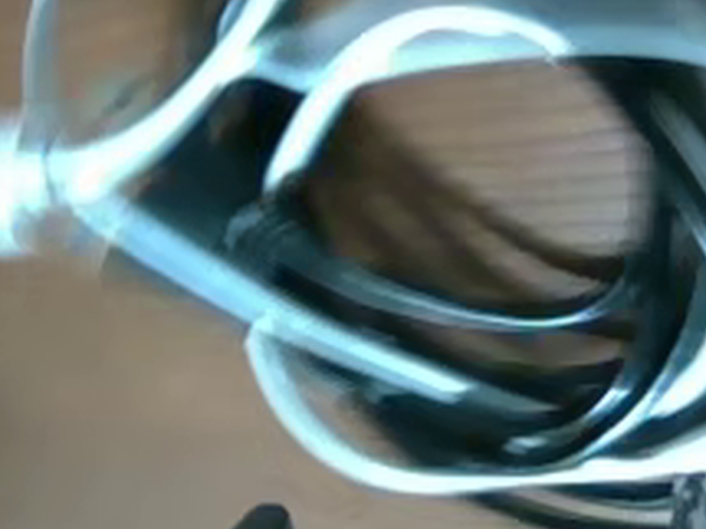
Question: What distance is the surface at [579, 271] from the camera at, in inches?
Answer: about 7 in

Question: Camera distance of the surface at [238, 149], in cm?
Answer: about 19 cm

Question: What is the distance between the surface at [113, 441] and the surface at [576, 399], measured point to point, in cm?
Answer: about 15 cm

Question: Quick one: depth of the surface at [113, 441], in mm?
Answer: about 288 mm

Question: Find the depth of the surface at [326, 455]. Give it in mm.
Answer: about 223 mm

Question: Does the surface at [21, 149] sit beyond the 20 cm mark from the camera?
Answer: yes

